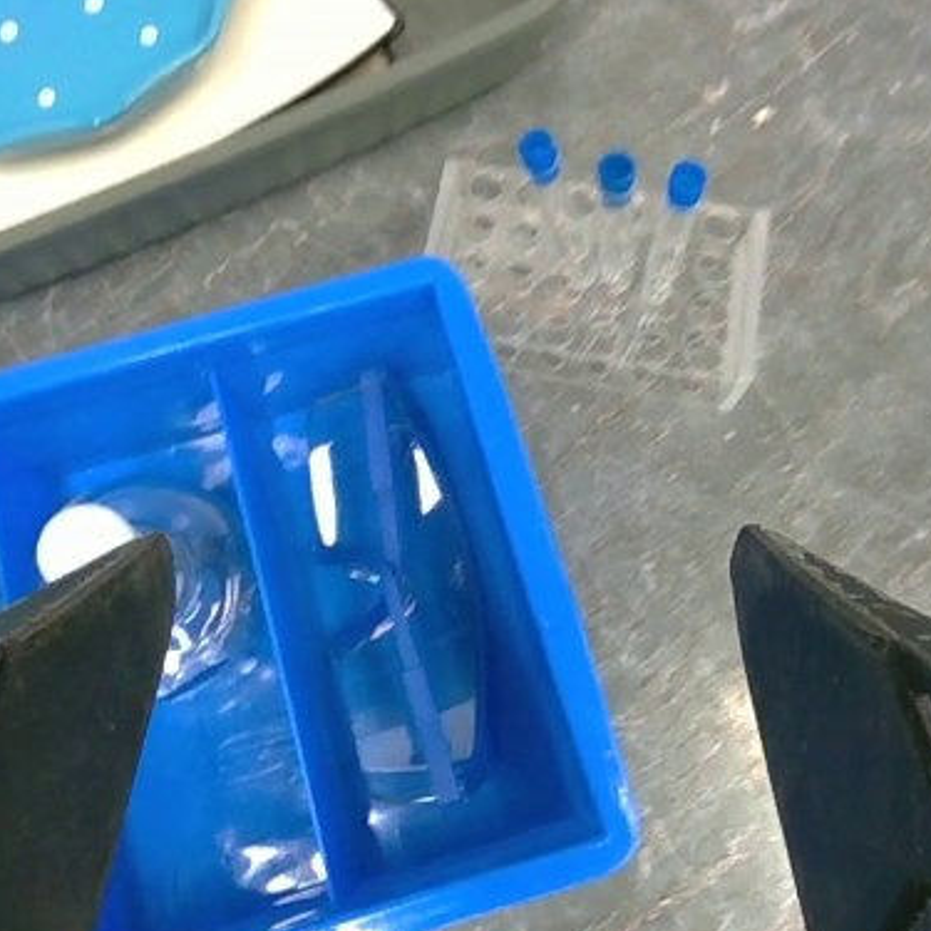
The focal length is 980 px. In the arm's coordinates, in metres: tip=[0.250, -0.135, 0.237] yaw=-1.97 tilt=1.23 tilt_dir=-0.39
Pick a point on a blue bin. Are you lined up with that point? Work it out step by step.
Blue bin: pixel (276, 860)
Spot straight below the gripper: (474, 694)
Error right in the picture ≈ -0.070 m
Error up in the picture ≈ -0.057 m
Picture right, in the arm's axes = (cos(yaw), sin(yaw)) = (cos(-1.97), sin(-1.97)) = (-0.389, -0.921)
Picture up, in the arm's axes = (-sin(yaw), cos(yaw)) = (0.921, -0.389)
Move = error right * picture right + error up * picture up = -0.070 * (-0.389, -0.921) + (-0.057) * (0.921, -0.389) = (-0.025, 0.087) m
New position = tip + move = (0.250, -0.135) + (-0.025, 0.087) = (0.225, -0.048) m
Length of the move = sqrt((-0.025)^2 + 0.087^2) = 0.091 m
Lined up (within 0.02 m)? 0.091 >= 0.02, so no
